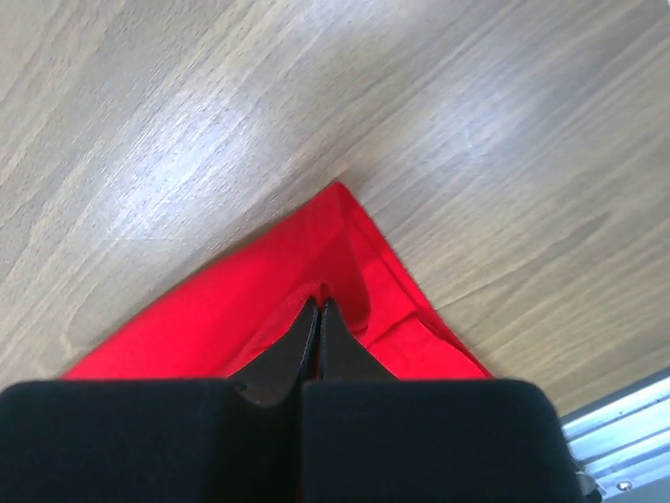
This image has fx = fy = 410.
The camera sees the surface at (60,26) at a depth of 18.5 cm.
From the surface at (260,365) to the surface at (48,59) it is 19.6 cm.
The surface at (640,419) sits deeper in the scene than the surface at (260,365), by 19.1 cm.
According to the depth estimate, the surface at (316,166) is 20.9 cm from the camera.
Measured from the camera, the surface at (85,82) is 19.5 cm away.
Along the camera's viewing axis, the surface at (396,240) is 22.6 cm out.
